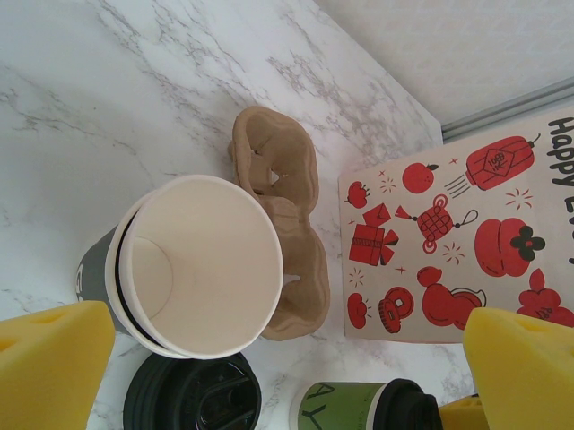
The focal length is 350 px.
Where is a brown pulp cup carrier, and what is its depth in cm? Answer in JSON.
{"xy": [270, 143], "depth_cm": 36.6}
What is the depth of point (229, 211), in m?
0.202
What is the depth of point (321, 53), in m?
0.525
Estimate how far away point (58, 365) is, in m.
0.074
